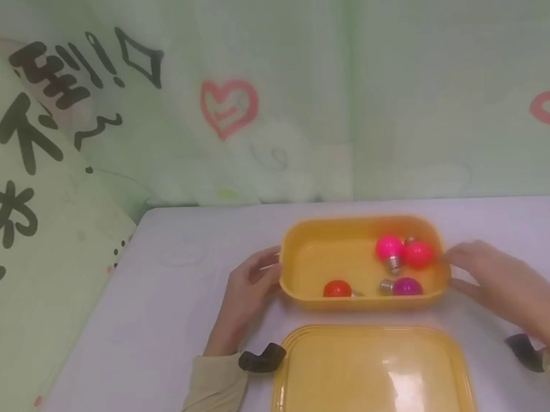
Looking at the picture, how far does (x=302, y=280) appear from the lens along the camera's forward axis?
0.573 m

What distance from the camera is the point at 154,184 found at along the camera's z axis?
0.733 metres

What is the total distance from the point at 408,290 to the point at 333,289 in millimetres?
109

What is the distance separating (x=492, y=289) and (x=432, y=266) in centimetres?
16.9

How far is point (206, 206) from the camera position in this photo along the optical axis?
0.759m

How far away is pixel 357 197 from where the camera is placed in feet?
2.236

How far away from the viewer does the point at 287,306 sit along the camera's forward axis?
0.547 meters

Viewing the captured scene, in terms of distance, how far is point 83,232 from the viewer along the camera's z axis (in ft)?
1.886

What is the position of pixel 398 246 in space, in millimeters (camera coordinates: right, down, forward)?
(196, 71, 541)

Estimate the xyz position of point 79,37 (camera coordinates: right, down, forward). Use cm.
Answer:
(-26.1, -25.1, 51.0)

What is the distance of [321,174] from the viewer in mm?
654

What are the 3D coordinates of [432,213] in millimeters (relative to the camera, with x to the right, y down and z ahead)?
(297, 15, 641)

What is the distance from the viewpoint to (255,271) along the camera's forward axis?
516 millimetres

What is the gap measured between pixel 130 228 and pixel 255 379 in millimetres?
405

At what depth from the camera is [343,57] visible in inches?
19.79
